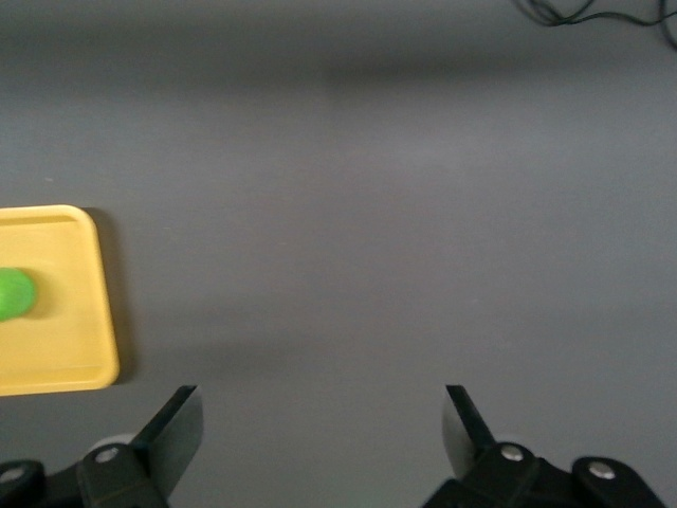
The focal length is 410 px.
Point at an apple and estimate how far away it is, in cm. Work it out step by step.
Location: (14, 293)
Edges: (18, 269), (18, 316)
Size in the image = 316 − 269 = 47 px
Actual size ≈ 6.7 cm
Depth = focal length × actual size / size in the image = 410 × 6.7 / 47 = 58.4 cm
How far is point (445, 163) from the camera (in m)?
0.566
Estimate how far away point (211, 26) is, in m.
0.531
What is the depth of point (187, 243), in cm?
57.5
